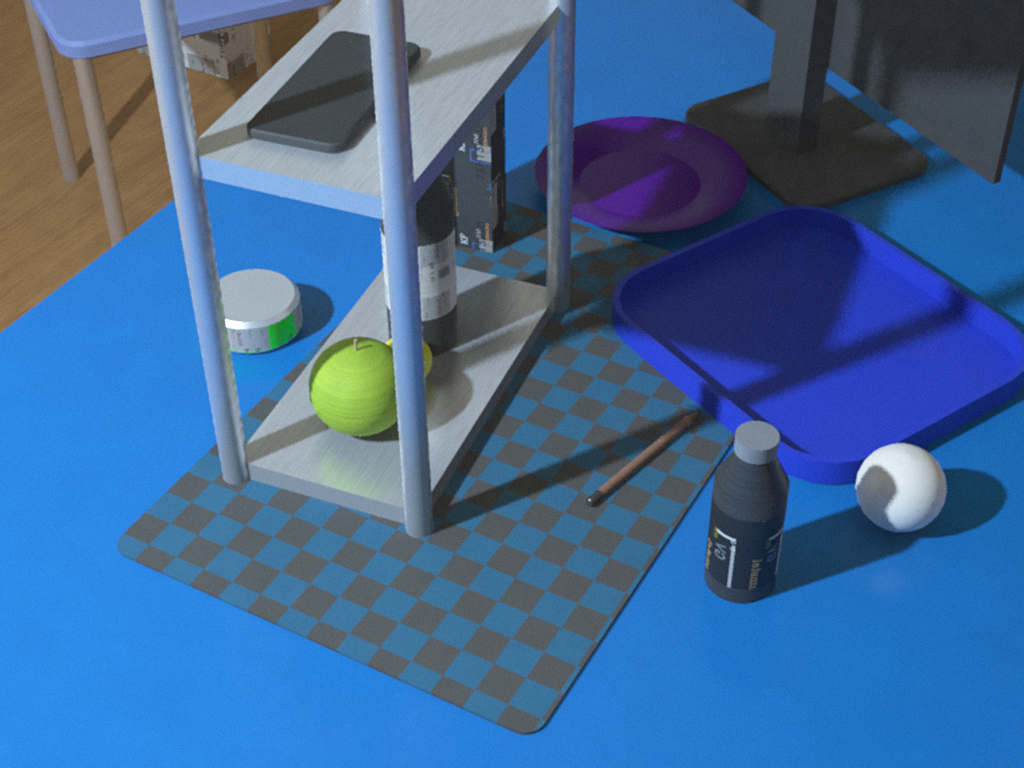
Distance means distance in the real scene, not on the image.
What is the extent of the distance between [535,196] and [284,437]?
1.398 ft

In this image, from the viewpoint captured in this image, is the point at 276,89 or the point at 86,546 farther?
the point at 86,546

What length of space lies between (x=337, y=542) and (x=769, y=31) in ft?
3.01

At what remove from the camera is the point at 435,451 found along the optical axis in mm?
1244

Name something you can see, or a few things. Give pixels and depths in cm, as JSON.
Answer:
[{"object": "phone", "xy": [324, 97], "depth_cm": 109.4}, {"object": "plate", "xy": [649, 174], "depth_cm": 157.0}]

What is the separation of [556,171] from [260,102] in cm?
29.8

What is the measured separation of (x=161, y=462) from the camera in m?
1.26

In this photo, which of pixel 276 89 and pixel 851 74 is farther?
pixel 851 74

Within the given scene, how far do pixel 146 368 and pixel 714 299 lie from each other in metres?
0.50

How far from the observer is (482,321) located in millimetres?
1370

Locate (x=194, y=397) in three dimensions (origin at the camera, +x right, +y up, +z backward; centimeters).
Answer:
(-26.8, -1.1, -132.6)

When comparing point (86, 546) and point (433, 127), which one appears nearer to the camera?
point (433, 127)

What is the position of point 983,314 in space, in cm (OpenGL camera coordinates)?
(41.1, 6.1, -137.0)

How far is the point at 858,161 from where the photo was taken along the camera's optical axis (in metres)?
1.58

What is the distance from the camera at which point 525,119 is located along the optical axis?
1.67 metres

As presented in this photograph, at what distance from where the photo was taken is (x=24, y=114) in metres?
3.00

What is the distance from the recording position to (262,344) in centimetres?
136.0

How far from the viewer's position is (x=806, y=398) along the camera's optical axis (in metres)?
1.31
